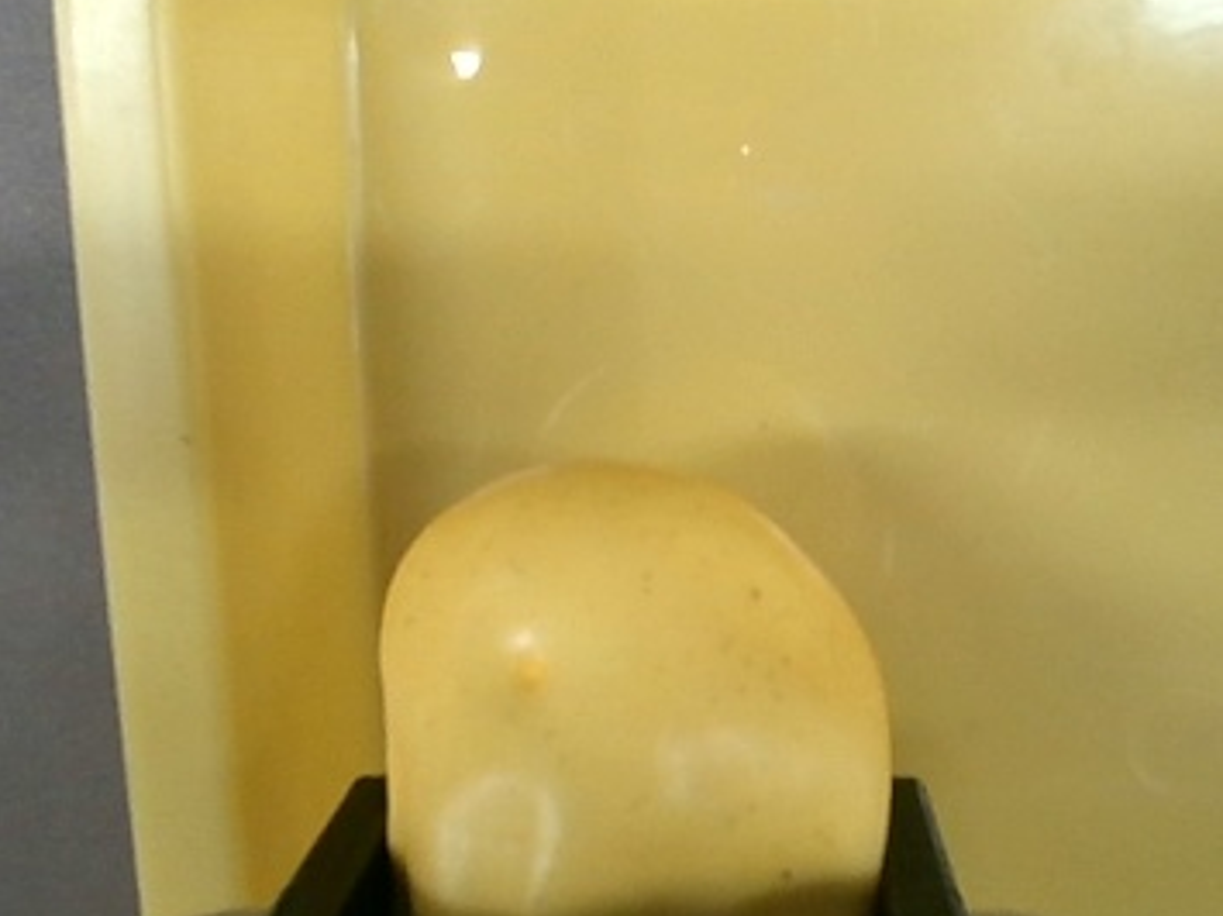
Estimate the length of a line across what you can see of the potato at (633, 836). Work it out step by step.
Physical size ≈ 4.9 cm
Endpoints: (391, 836), (887, 836)
Size in pixels = 887 − 391 = 496 px
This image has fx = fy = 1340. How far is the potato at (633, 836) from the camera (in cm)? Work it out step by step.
Depth = focal length × physical size / size in pixels = 1340 × 4.9 / 496 = 13.2 cm
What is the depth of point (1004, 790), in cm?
19.3
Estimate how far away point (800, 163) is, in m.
0.18
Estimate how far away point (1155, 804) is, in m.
0.19
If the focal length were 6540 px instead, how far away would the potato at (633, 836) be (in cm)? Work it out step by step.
Depth = focal length × physical size / size in pixels = 6540 × 4.9 / 496 = 64.6 cm
